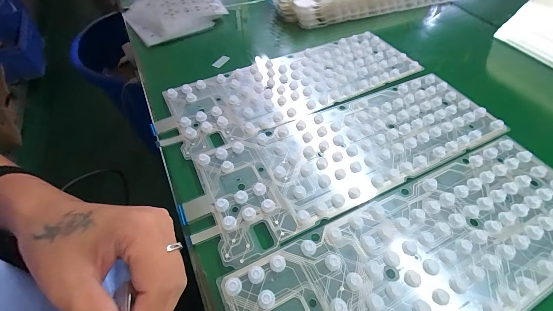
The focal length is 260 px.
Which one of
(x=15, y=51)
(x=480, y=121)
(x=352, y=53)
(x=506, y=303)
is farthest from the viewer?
(x=15, y=51)

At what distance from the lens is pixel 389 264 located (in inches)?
8.05

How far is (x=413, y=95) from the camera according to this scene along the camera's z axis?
1.073ft

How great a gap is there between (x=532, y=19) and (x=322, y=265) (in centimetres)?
54.0

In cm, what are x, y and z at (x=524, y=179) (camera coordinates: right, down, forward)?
(24.3, 2.3, 25.2)

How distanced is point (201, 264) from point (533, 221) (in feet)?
0.954

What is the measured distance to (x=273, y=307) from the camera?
7.32 inches

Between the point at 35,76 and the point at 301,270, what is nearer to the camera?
the point at 301,270

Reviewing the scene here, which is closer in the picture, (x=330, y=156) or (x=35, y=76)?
(x=330, y=156)

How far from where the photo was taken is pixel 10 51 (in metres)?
0.843

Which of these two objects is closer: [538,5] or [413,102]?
[413,102]

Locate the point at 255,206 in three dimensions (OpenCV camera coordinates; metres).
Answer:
(-0.019, 0.047, 0.232)

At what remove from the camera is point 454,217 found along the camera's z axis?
9.00 inches

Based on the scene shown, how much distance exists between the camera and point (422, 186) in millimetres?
248

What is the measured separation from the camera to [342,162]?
0.263m

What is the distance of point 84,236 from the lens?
0.146 m

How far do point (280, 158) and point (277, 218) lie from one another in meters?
0.064

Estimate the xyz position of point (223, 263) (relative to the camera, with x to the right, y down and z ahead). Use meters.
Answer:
(-0.042, 0.086, 0.204)

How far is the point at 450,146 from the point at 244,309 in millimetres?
259

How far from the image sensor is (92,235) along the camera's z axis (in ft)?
0.479

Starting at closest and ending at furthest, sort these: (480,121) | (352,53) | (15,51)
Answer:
1. (480,121)
2. (352,53)
3. (15,51)

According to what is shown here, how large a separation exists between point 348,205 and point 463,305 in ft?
0.351

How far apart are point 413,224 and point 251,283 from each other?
5.77 inches
